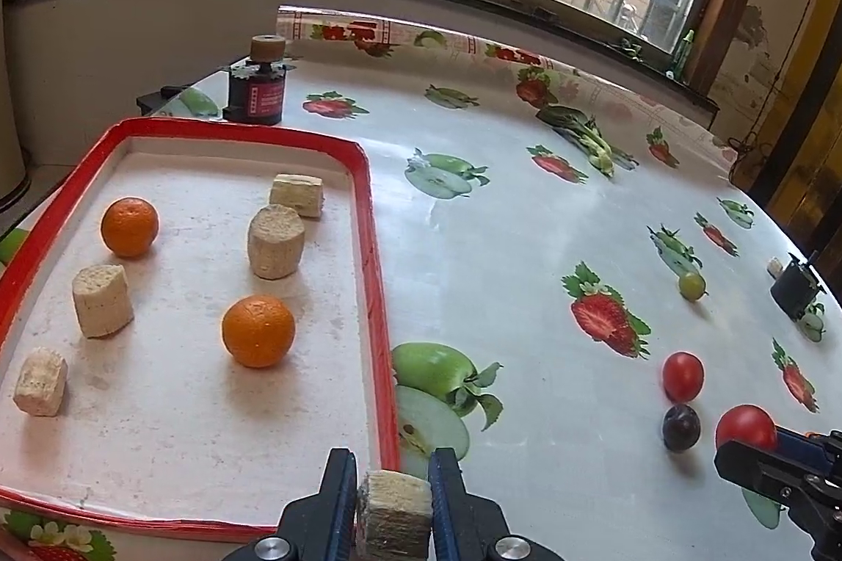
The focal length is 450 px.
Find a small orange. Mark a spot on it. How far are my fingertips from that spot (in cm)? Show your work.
Where the fingertips would meet: pixel (389, 462), depth ≈ 13.1 cm
Small orange: pixel (259, 325), depth ≈ 19.7 cm
Ahead = object depth − fingertip depth = 19.7 − 13.1 = 6.6 cm
Right of the fingertips ≈ -5.8 cm
Down from the fingertips ≈ -4.3 cm
Total distance = √(ahead² + right² + down²) = √(6.6² + (-5.8)² + (-4.3)²) = 9.8 cm
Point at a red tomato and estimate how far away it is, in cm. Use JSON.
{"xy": [683, 375], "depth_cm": 25.3}
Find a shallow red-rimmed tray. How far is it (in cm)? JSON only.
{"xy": [165, 438], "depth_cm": 17.9}
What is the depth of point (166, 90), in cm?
106.5
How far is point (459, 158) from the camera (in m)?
0.426
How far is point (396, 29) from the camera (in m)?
0.520
